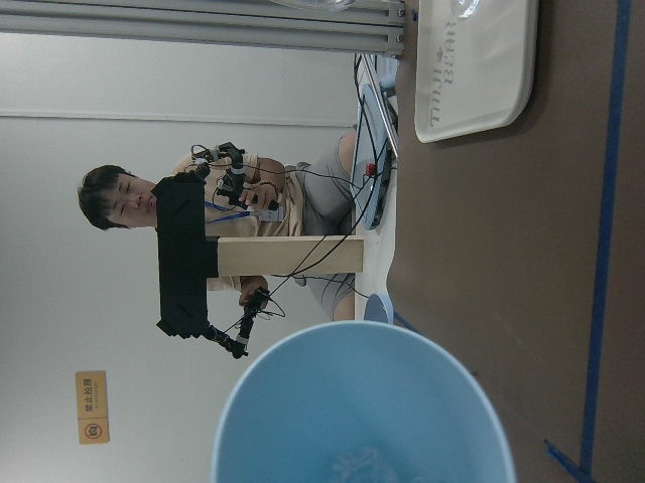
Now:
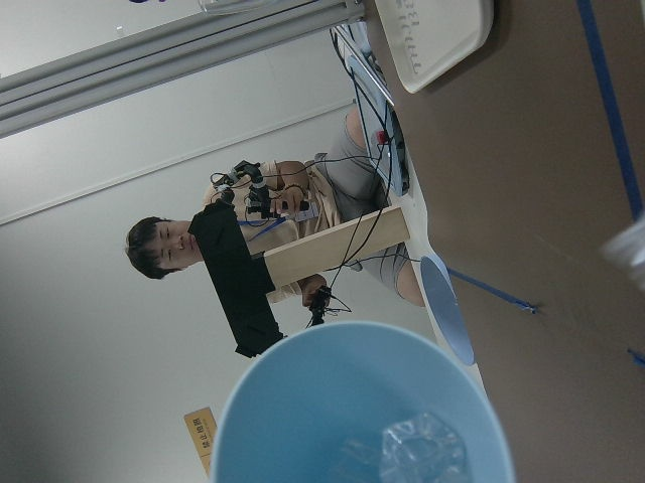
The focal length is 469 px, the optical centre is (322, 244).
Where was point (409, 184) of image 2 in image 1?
[380, 222]
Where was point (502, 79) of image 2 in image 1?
[513, 162]
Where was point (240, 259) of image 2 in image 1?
[194, 236]
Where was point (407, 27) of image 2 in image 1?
[439, 82]
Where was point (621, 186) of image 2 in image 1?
[590, 294]
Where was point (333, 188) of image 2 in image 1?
[304, 200]
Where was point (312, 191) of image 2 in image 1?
[284, 196]
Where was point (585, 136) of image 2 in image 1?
[573, 238]
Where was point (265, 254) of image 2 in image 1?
[220, 239]
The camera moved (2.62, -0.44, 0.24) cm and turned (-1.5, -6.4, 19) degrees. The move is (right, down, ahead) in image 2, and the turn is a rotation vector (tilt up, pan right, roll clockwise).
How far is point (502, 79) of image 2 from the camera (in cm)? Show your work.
Match in image 1: (513, 162)
Lens distortion: small
Corrected for the turn = (513, 162) rotated by (1.5, 6.4, -19) degrees = (536, 75)
Disparity in x = 536 - 502 = 34 px
Pixels from centre = 536 - 322 = 214 px
Depth = (focal length * move right - pixels from centre * move ahead) / disparity = (469 * 2.62 - 214 * 0.24) / 34 = (1228.78 - 51.36) / 34 = 1177.42 / 34 = 34.6 cm
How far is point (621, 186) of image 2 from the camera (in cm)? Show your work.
Match in image 1: (590, 294)
Lens distortion: small
Corrected for the turn = (590, 294) rotated by (1.5, 6.4, -19) degrees = (664, 179)
Disparity in x = 664 - 621 = 43 px
Pixels from centre = 664 - 322 = 342 px
Depth = (focal length * move right - pixels from centre * move ahead) / disparity = (469 * 2.62 - 342 * 0.24) / 43 = (1228.78 - 82.08) / 43 = 1146.7 / 43 = 26.7 cm
